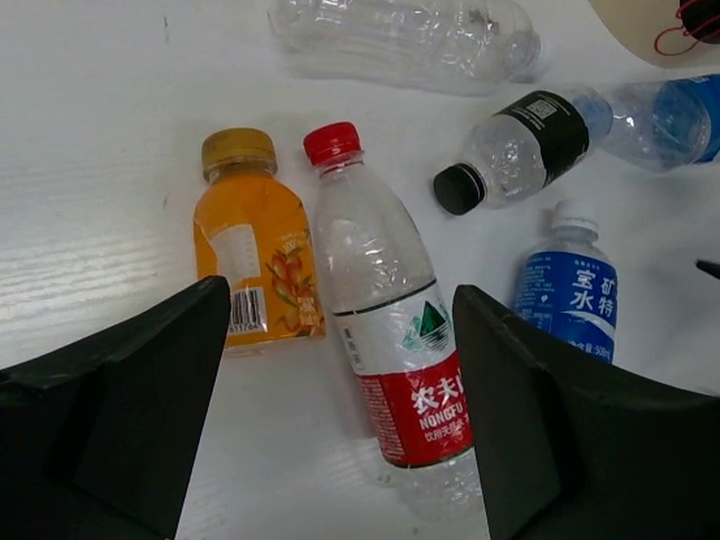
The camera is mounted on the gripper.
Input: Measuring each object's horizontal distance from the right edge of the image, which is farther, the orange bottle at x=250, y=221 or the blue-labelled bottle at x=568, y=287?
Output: the orange bottle
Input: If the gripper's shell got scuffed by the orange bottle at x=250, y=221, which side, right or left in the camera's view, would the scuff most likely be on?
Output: left
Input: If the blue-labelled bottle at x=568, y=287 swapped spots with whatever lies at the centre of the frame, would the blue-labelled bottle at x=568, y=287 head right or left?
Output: left
